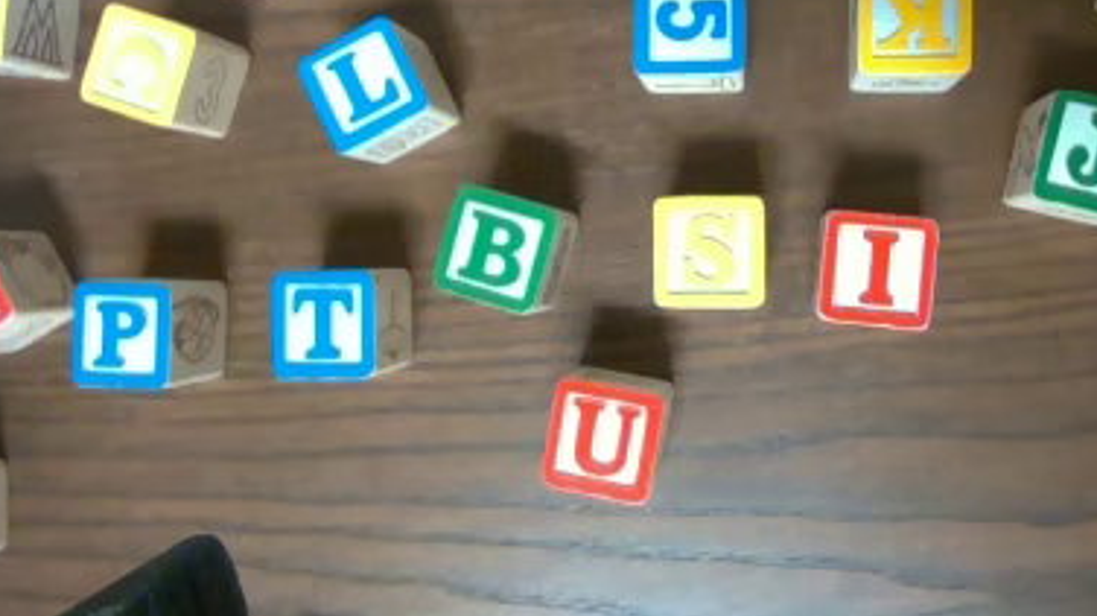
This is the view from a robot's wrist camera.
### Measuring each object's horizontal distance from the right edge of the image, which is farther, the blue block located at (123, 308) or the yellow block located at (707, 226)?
the blue block

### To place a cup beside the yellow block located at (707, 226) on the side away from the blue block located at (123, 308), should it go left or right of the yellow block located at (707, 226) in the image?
right

